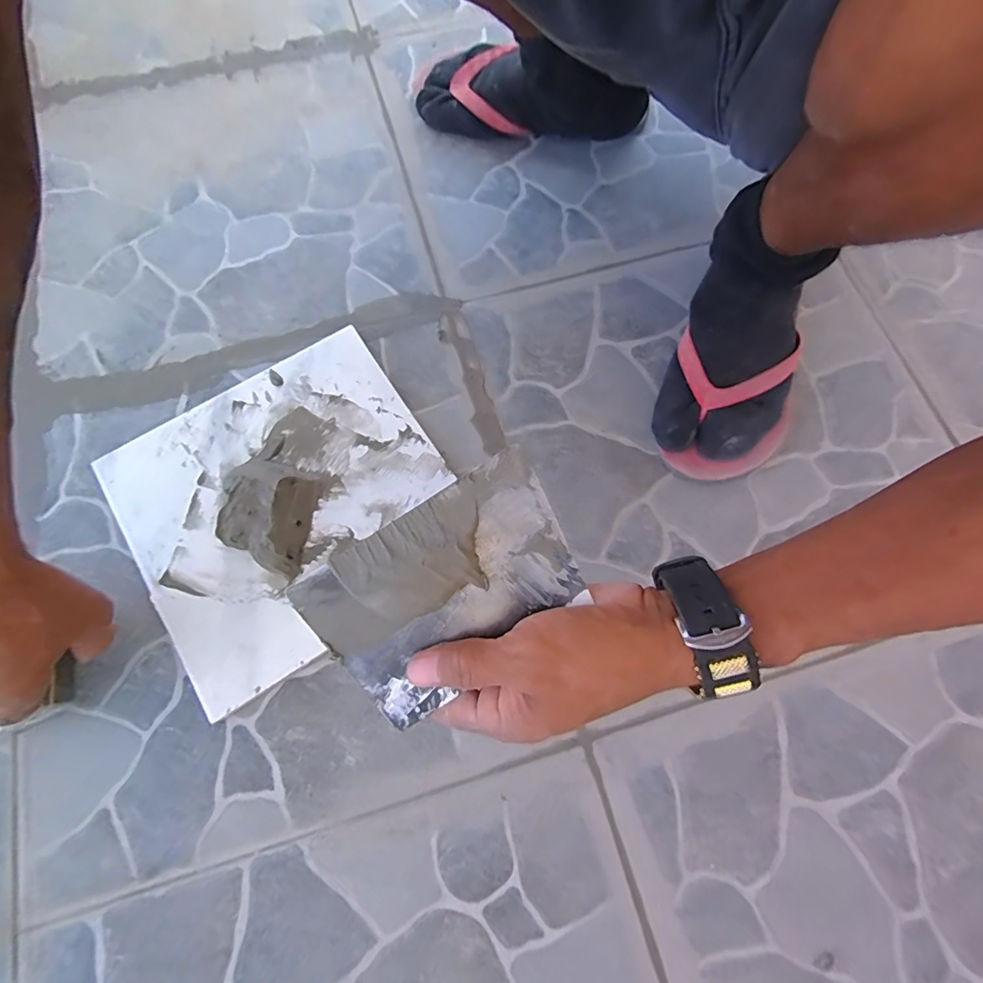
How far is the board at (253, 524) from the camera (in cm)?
40.0
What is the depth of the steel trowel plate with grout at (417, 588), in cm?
24.4
